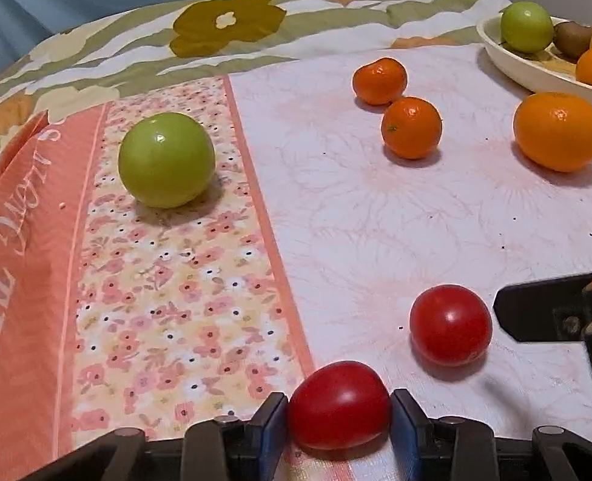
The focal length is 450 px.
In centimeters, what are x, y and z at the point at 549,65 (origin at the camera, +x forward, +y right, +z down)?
(35.9, 23.2, -17.5)

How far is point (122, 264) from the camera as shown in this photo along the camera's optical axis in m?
0.23

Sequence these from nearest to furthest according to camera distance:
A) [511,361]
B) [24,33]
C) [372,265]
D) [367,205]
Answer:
[511,361] → [372,265] → [367,205] → [24,33]

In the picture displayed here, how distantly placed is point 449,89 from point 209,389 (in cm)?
28.5

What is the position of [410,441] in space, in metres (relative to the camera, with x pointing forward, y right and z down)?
(0.106, 0.029, 0.052)

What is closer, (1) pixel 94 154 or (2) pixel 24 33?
(1) pixel 94 154

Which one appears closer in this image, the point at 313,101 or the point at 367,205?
the point at 367,205

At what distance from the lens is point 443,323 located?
0.16 meters

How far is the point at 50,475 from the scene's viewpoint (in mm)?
73

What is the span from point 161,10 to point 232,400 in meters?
1.12

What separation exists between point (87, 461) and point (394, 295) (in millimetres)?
146

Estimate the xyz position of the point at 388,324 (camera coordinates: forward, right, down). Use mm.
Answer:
(185, 39, 35)

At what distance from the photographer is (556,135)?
0.23 meters

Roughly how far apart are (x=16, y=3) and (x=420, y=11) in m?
1.26

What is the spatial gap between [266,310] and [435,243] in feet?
0.29

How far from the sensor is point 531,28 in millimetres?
348

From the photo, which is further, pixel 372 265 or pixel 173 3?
pixel 173 3

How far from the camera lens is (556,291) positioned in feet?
0.35

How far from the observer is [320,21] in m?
0.85

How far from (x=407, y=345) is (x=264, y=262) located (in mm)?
80

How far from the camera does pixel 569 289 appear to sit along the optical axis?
10.2 centimetres

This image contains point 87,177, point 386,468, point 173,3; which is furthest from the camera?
point 173,3

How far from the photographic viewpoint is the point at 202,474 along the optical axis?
78 mm
